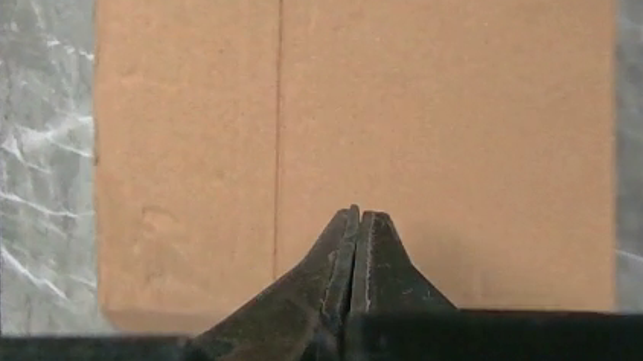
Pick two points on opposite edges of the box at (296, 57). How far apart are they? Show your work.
Physical size ≈ 13.9 cm
Edges: (96, 57), (613, 57)
Size in the image = 613 - 96 = 517 px
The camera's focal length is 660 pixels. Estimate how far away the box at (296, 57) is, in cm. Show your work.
Distance = focal length × physical size / size in the image = 660 × 13.9 / 517 = 17.7 cm
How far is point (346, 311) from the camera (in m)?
0.088
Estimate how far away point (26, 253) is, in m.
0.247
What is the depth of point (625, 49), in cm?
22.4
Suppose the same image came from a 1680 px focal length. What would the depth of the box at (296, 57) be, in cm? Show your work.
Distance = focal length × physical size / size in the image = 1680 × 13.9 / 517 = 45.2 cm
